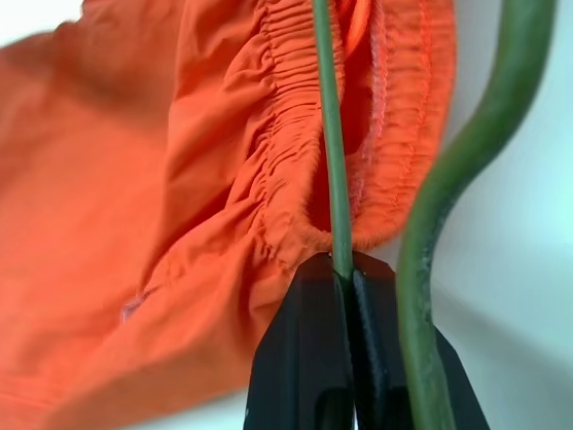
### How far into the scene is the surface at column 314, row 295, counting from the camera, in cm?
Somewhere near 7.3 centimeters.

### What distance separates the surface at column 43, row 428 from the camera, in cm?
Its depth is about 16.5 centimeters.

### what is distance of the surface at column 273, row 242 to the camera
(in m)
It's roughly 0.106 meters from the lens.

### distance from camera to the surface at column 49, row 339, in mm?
The camera is 182 millimeters from the surface at column 49, row 339.

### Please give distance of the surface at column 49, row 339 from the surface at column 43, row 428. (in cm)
Best guess: 3.7 centimeters.

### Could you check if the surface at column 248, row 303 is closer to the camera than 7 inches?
Yes.

